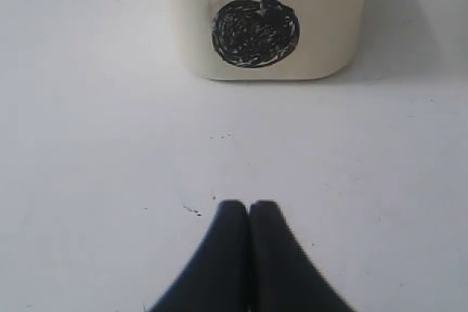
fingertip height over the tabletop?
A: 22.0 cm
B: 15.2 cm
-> B
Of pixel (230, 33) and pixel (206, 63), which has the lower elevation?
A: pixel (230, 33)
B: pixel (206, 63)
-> B
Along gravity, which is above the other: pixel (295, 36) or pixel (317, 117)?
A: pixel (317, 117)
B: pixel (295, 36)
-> B
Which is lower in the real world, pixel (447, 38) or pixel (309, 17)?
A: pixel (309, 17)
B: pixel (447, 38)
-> B
